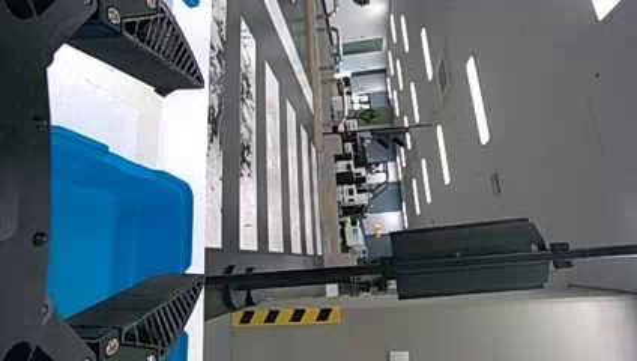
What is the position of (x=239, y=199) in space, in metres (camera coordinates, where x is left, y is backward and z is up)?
(0.709, -2.757, -0.171)

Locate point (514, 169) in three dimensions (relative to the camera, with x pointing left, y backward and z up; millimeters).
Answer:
(-2174, -3695, 112)

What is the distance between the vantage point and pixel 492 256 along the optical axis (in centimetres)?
150.8

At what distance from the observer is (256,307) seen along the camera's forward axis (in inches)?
99.77

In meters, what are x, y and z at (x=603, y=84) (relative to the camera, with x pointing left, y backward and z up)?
(-1.969, -2.280, 0.663)

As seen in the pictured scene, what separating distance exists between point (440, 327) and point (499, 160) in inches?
105.74

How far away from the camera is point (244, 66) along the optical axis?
3.15 meters

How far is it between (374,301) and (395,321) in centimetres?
34.4

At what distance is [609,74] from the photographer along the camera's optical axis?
2.22 meters

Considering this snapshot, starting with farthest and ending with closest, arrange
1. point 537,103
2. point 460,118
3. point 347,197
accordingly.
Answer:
point 347,197 → point 460,118 → point 537,103

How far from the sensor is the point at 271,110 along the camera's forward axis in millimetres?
3907

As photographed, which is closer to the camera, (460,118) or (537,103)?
(537,103)

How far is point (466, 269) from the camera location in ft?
5.13

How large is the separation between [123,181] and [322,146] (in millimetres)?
6872

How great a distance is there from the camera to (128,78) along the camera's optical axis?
1.580ft

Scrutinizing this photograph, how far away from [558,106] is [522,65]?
0.77 m

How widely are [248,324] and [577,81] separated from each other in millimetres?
3122

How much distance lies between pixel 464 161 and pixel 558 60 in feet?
8.95

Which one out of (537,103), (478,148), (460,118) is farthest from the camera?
(460,118)

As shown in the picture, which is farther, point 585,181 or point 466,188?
point 466,188

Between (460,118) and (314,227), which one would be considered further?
(314,227)

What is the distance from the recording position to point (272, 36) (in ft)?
14.05

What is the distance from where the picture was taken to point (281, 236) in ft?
12.67
